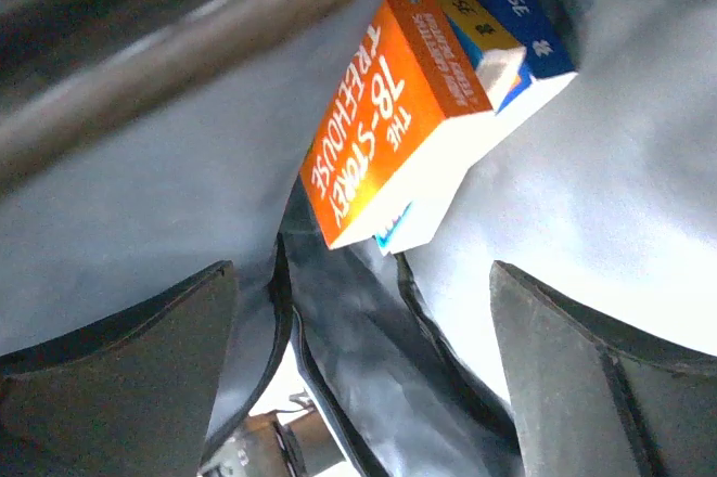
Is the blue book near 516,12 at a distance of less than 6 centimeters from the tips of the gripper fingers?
no
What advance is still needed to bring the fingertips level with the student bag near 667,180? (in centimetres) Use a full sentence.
Looking down the gripper's axis, the fingertips are behind the student bag near 667,180 by 3.9 centimeters.
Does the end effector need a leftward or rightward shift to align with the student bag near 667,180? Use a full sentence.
The lateral correction needed for the student bag near 667,180 is to the right.
